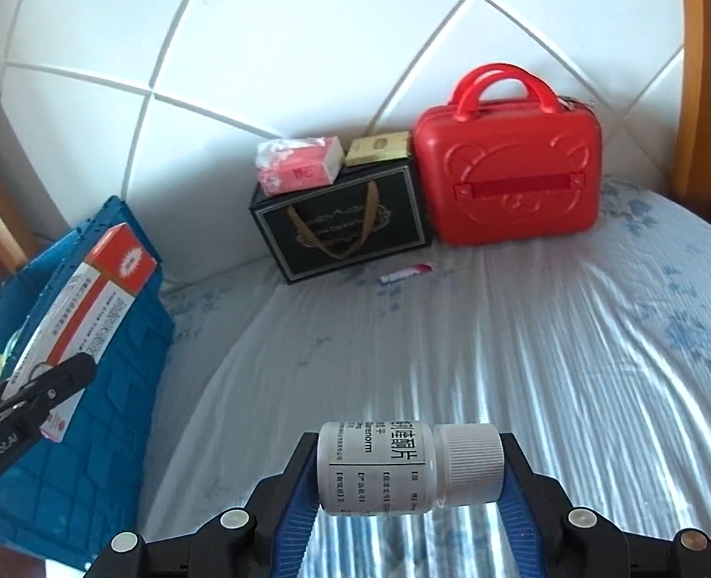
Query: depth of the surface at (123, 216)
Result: 61.1cm.
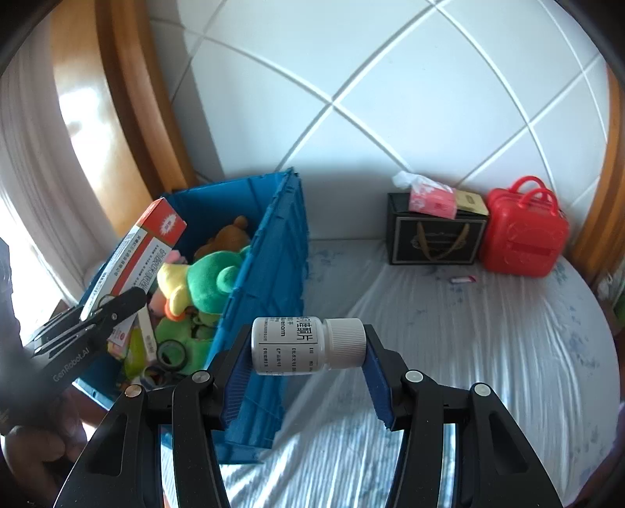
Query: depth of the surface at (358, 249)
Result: 74.1cm.
